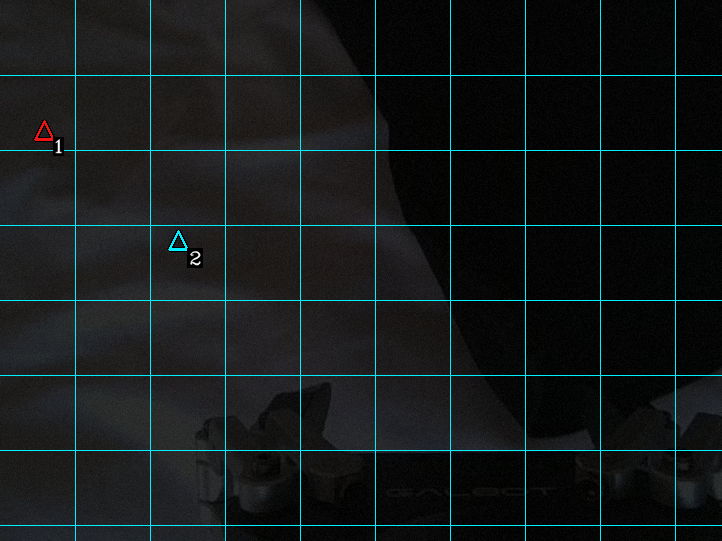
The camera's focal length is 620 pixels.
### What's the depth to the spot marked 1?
about 37.4 cm

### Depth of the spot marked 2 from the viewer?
about 30.1 cm

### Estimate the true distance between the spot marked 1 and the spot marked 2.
about 13.8 cm

